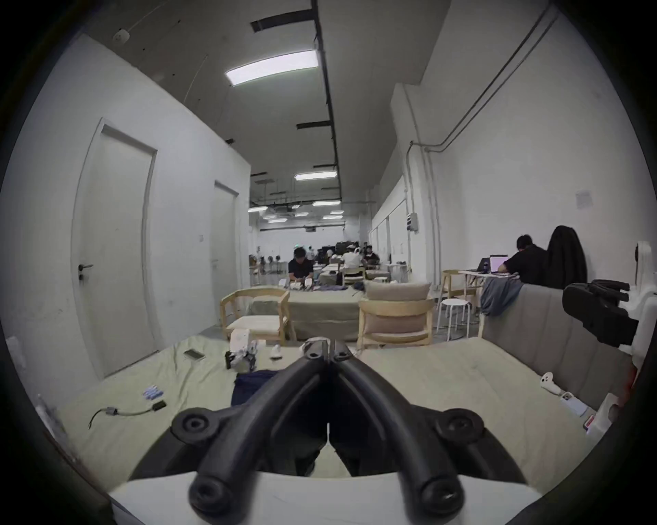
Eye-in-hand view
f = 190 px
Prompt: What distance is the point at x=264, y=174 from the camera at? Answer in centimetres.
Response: 852.0 cm.

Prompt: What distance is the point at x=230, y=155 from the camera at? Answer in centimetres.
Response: 295.0 cm.

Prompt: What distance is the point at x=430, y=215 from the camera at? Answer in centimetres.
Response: 350.4 cm.

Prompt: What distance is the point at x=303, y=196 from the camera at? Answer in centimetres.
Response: 855.0 cm.

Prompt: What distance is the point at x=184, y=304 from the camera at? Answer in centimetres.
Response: 197.9 cm.

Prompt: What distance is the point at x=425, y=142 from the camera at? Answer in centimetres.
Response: 342.0 cm.

